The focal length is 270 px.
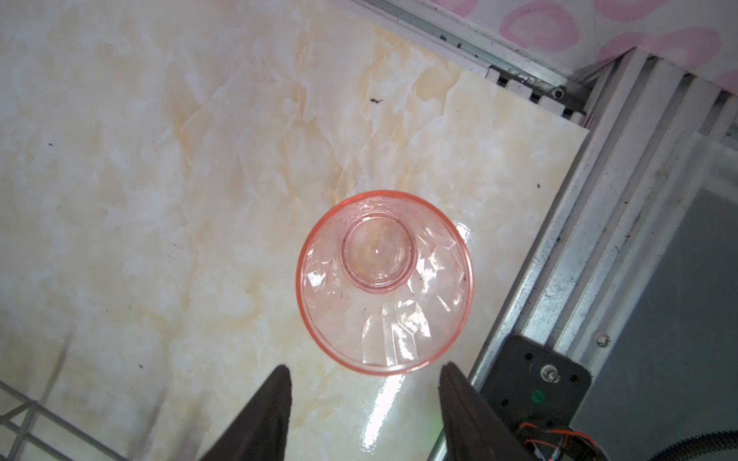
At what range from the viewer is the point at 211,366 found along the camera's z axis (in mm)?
223

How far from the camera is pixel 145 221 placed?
212 millimetres

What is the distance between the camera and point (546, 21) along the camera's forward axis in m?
0.213

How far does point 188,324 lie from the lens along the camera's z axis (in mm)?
219

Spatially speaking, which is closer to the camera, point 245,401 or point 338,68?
point 338,68

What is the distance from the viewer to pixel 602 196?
0.694ft

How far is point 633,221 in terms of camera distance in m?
0.213

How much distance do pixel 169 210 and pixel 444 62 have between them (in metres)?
0.243

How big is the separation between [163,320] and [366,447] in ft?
0.663

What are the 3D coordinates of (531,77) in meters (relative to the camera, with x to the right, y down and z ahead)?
(0.145, -0.129, 0.241)

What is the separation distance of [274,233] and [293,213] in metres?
0.022

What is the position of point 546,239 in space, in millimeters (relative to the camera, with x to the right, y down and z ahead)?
(141, 6, 214)

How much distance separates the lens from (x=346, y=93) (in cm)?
20.3

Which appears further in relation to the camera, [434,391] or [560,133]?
[434,391]

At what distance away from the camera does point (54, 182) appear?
20.9 centimetres

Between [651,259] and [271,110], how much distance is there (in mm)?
320

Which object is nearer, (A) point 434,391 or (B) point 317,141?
(B) point 317,141
